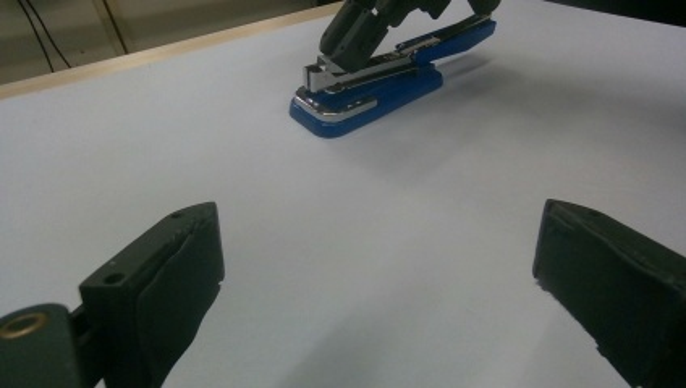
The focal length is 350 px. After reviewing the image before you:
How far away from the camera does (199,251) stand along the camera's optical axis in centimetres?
8.4

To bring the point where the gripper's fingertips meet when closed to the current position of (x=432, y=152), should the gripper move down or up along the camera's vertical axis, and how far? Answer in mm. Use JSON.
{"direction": "up", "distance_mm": 36}

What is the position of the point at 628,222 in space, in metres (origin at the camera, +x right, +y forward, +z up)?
(0.162, 0.198, -0.016)

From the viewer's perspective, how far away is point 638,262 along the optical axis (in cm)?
6.4

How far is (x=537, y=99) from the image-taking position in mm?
297

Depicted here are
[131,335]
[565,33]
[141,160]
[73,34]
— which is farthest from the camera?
[73,34]

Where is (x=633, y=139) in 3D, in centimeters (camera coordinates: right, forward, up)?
(21.3, 25.6, 4.0)

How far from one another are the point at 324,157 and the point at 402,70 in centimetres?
10.8

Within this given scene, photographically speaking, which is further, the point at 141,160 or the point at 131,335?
the point at 141,160

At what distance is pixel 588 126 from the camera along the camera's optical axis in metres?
0.27

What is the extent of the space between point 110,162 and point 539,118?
0.32m

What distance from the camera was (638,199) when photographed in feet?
0.69

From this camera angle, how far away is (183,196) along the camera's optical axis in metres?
0.21

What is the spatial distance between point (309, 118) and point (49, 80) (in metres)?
0.31

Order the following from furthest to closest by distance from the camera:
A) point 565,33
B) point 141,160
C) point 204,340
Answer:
point 565,33 > point 141,160 > point 204,340

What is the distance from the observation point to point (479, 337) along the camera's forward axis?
0.15 m

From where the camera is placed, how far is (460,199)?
209mm

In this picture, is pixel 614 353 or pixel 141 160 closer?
pixel 614 353

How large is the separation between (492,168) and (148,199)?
0.22m

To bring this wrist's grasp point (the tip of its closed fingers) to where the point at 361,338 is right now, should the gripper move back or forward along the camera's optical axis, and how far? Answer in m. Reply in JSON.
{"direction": "forward", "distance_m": 0.035}

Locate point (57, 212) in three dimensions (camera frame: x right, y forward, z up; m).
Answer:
(-0.165, 0.201, -0.011)

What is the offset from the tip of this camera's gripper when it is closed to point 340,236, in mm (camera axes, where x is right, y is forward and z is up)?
(-11, 75, -15)

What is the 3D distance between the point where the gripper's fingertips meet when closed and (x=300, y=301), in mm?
70

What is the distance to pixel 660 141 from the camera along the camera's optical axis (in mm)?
255

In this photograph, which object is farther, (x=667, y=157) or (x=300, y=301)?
(x=667, y=157)

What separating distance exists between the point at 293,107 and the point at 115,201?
0.442 ft
